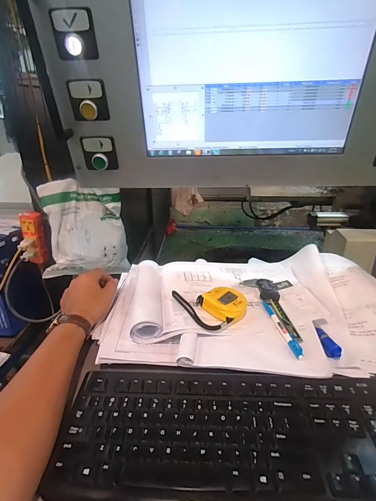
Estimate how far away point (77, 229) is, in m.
0.744
